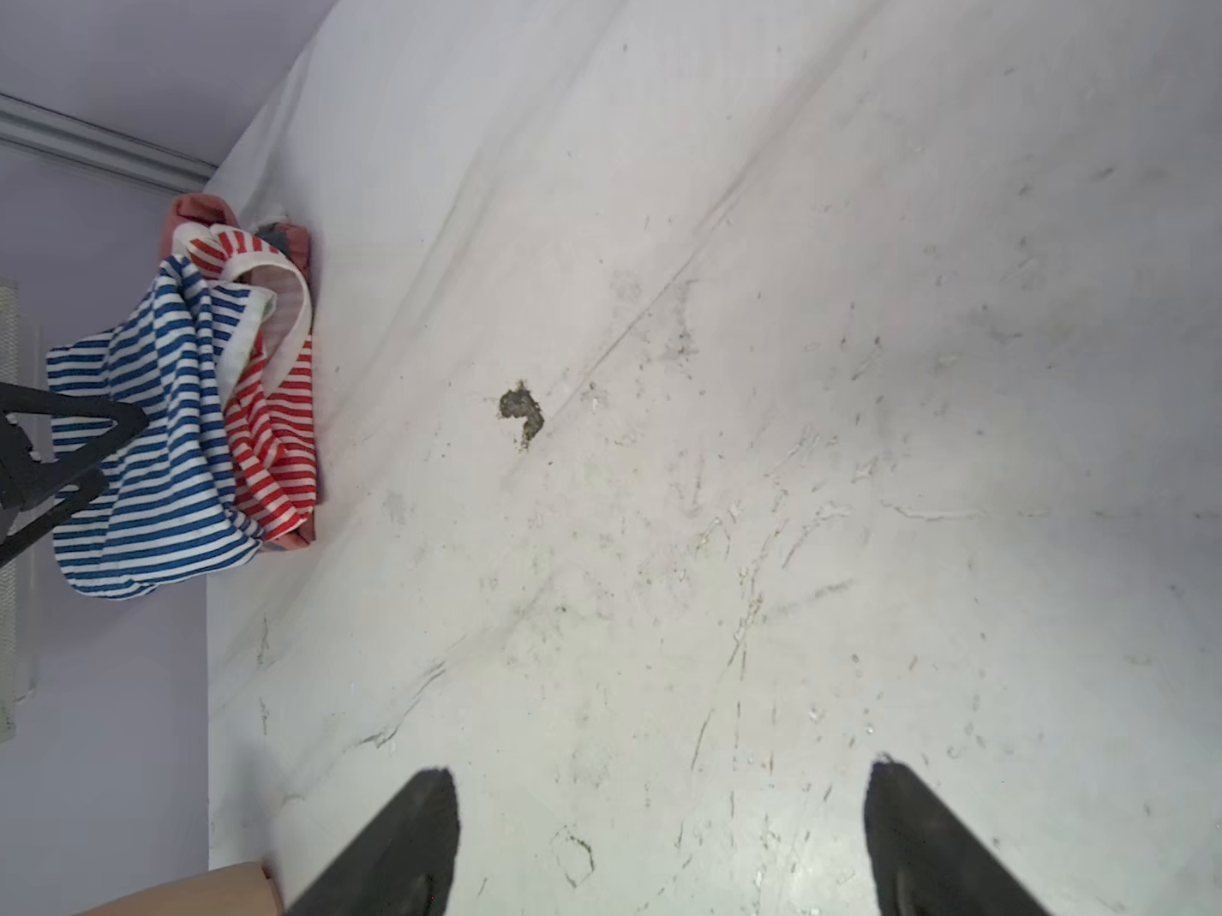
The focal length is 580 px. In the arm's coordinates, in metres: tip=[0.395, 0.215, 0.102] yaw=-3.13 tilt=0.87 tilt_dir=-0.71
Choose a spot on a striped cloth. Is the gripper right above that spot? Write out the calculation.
Striped cloth: pixel (164, 530)
Spot straight below the gripper: (853, 679)
Offset right in the picture: about -0.396 m
Offset up in the picture: about 0.031 m
Picture right, in the arm's axes = (cos(yaw), sin(yaw)) = (cos(-3.13), sin(-3.13)) = (-1.000, -0.012)
Picture up, in the arm's axes = (-sin(yaw), cos(yaw)) = (0.012, -1.000)
Move = offset right * picture right + offset up * picture up = -0.396 * (-1.000, -0.012) + 0.031 * (0.012, -1.000) = (0.396, -0.026) m
Goal = tip + move = (0.395, 0.215) + (0.396, -0.026) = (0.791, 0.189) m
Distance to move = sqrt(0.396^2 + (-0.026)^2) = 0.397 m
Lined up (within 0.02 m)? 0.397 >= 0.02, so no
